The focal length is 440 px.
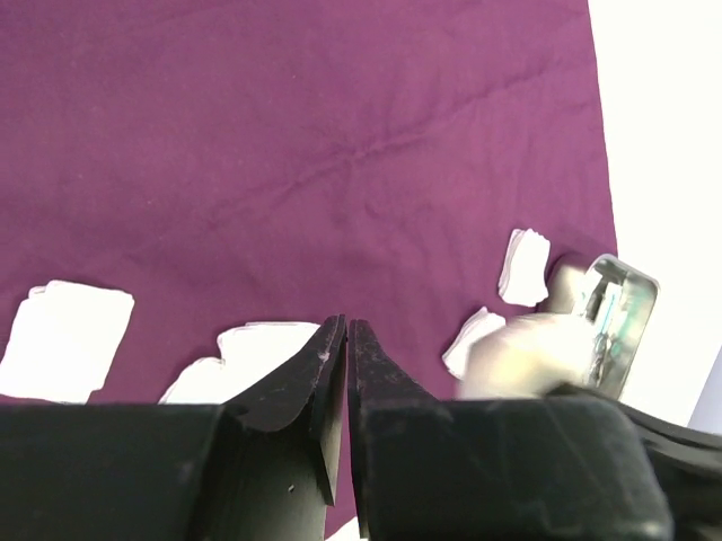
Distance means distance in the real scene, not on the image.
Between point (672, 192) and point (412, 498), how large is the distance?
67.3 cm

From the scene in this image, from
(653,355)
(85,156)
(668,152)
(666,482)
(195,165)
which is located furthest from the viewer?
(653,355)

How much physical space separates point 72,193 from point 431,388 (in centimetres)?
33.2

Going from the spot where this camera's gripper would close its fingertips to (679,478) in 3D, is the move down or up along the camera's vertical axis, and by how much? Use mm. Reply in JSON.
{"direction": "down", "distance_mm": 76}

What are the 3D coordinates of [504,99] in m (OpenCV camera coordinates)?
(0.128, -0.162, 0.400)

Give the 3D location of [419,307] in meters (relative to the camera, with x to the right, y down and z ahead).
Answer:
(0.050, 0.027, 0.401)

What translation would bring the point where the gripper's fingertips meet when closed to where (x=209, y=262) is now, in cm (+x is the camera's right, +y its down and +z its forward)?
(-10.1, -2.6, 15.5)

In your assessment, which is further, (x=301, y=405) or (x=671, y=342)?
(x=671, y=342)

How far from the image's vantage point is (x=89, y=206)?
264mm

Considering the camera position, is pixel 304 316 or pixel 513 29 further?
pixel 513 29

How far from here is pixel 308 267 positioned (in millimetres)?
341

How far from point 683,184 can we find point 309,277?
1.724 feet

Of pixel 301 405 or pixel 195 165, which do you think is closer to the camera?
pixel 301 405

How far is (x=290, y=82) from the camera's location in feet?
1.004

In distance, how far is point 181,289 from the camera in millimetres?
299

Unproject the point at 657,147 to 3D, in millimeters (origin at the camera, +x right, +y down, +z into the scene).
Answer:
(352, -156, 525)

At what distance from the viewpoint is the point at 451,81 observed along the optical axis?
369 mm

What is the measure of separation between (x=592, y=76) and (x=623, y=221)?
0.576ft

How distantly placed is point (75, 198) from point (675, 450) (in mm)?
350

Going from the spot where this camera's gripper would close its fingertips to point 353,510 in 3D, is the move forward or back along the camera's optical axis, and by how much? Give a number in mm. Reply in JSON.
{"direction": "back", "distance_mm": 93}

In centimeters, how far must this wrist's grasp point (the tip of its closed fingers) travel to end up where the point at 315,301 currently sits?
20.3

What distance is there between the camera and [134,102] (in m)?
0.264

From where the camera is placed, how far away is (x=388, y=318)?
1.270 ft

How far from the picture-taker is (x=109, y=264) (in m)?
0.275

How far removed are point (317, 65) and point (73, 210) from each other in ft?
0.610

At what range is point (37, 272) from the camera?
25.7 centimetres

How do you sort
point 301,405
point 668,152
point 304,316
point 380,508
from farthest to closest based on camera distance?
point 668,152 → point 304,316 → point 301,405 → point 380,508
